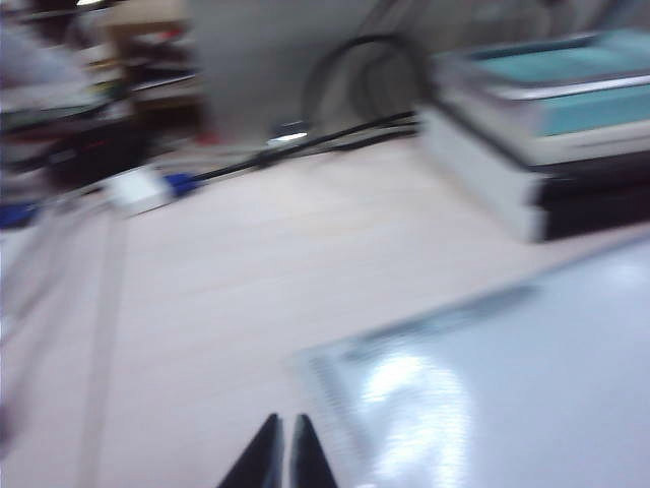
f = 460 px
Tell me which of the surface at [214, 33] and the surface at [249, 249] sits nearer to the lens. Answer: The surface at [249, 249].
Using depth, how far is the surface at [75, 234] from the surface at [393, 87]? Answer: 359 mm.
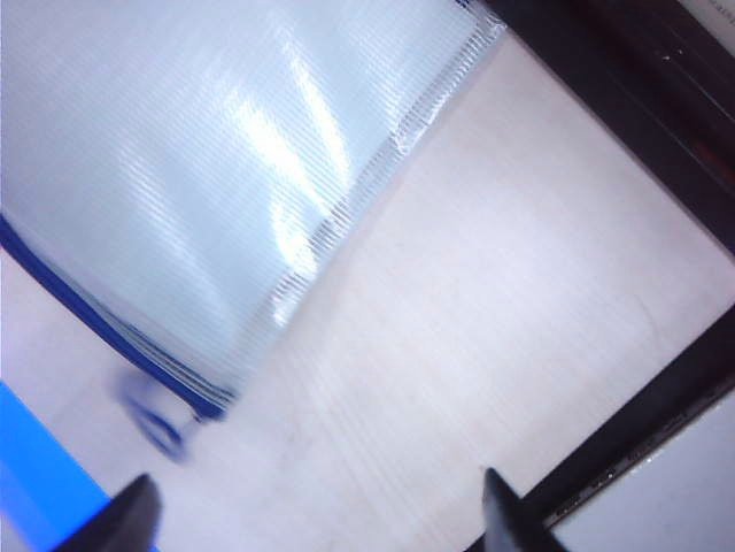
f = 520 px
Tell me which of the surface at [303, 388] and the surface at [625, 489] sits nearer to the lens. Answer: The surface at [625, 489].
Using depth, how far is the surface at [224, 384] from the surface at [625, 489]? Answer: 199 mm.
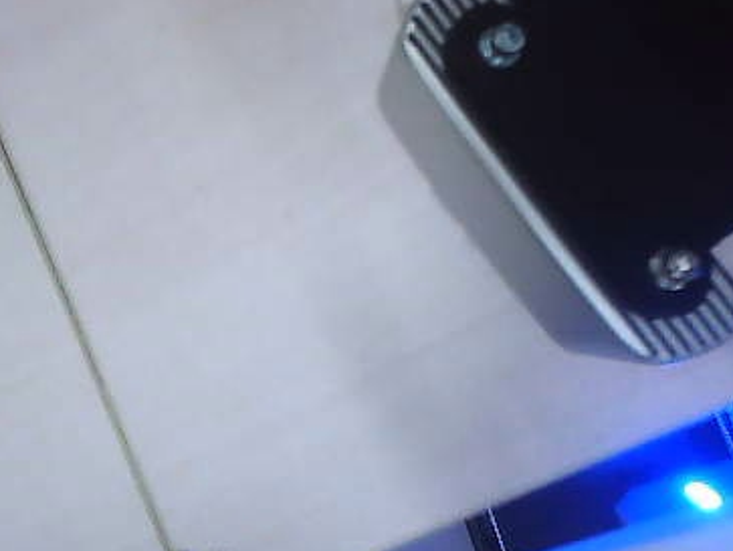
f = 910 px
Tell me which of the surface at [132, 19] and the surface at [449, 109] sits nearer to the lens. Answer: The surface at [449, 109].
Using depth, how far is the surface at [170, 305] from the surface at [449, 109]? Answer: 161 mm.
